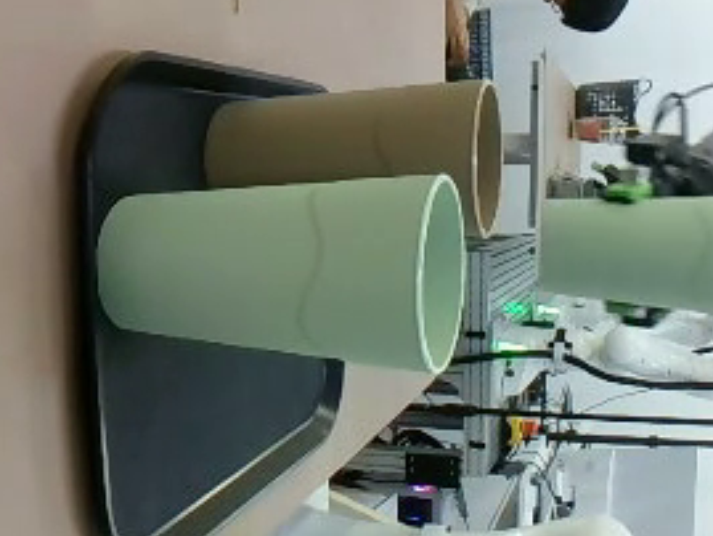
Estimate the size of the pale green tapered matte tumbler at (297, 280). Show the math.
Actual size: about 16.4 cm
Edges: (98, 290), (463, 272)
Size in the image = sqrt((463 - 98)^2 + (290 - 272)^2) = 365 px
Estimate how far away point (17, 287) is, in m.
0.37
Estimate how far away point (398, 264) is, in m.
0.36
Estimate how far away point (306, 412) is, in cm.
72.7
